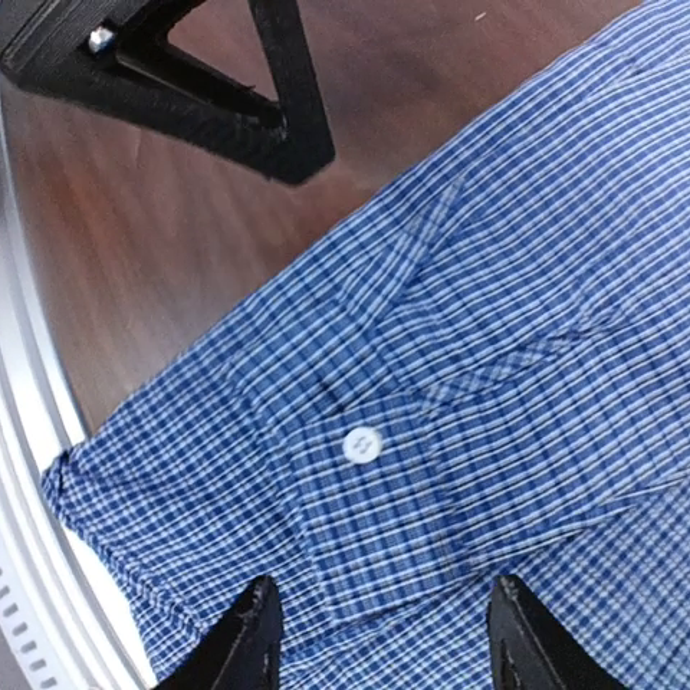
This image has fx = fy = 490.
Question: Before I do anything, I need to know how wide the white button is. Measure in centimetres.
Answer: 1.4 cm.

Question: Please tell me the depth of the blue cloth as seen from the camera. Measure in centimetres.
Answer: 17.3 cm.

